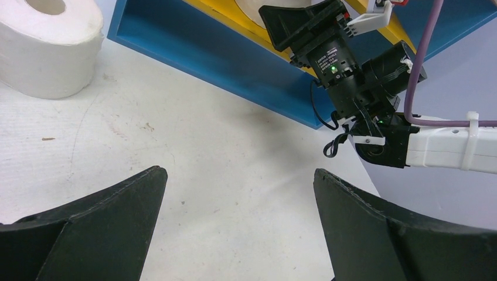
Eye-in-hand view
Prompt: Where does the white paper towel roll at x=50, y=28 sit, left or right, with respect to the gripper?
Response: Left

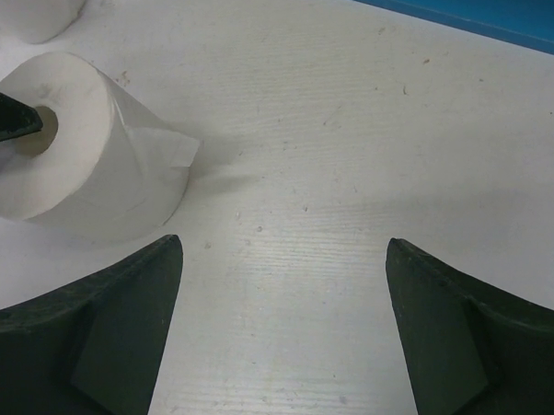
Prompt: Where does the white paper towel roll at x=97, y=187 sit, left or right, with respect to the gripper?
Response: Left

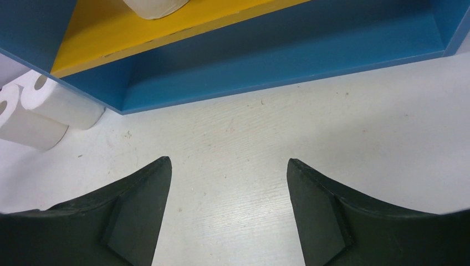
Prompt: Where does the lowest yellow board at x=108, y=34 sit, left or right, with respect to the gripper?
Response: Left

